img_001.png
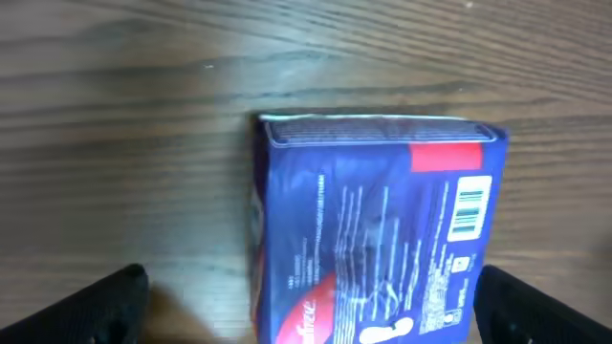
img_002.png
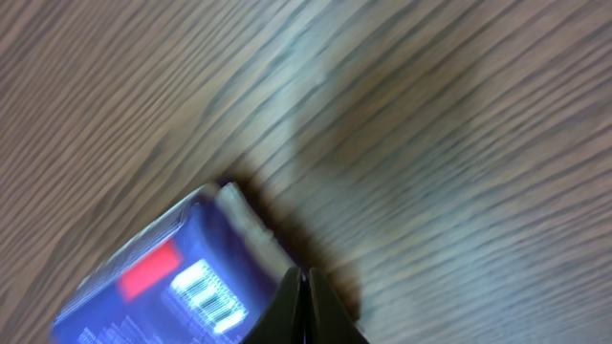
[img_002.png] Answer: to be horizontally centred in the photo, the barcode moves right.
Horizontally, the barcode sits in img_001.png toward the right.
